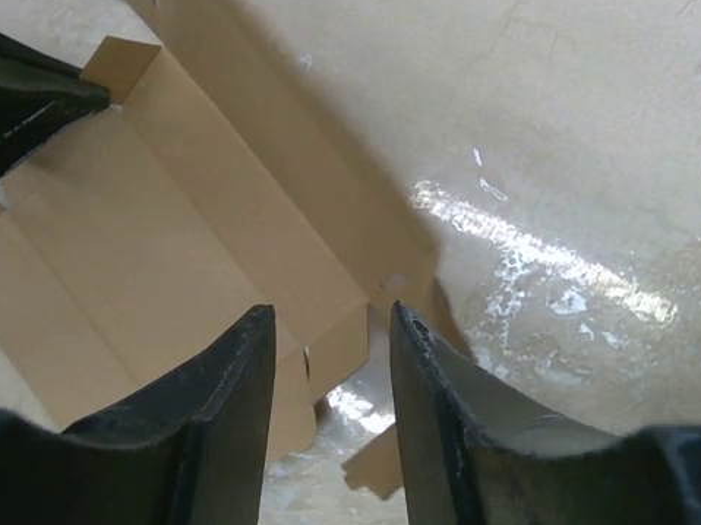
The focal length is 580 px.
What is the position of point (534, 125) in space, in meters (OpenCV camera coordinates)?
(0.095, -0.071, 0.298)

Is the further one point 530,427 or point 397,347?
point 397,347

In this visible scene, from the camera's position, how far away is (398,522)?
308mm

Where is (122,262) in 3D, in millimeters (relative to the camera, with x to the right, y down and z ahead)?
(-133, 0, 331)

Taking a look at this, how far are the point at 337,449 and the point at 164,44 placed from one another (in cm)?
25.1

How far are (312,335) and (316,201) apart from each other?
7.3 cm

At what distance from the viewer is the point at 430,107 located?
12.04 inches

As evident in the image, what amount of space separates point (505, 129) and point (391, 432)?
17.0 cm

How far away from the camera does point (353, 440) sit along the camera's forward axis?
31.2cm

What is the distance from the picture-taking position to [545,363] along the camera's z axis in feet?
0.97

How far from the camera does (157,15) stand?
328 millimetres

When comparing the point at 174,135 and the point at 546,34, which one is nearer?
the point at 546,34

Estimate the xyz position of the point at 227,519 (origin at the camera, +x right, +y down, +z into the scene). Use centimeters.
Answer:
(-1.8, 3.8, 8.6)

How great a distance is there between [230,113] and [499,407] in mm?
277

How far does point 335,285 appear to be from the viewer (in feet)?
1.03

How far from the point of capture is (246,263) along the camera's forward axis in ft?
1.05

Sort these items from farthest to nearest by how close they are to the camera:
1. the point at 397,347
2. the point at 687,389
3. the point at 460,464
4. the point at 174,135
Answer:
the point at 174,135 > the point at 687,389 > the point at 397,347 > the point at 460,464

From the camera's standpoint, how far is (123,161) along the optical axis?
0.33 meters

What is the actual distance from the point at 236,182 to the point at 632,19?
8.82 inches

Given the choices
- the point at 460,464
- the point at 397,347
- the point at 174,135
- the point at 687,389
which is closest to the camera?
the point at 460,464

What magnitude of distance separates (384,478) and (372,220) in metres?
0.14

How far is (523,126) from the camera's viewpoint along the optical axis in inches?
11.76

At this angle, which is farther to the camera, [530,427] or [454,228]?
[454,228]
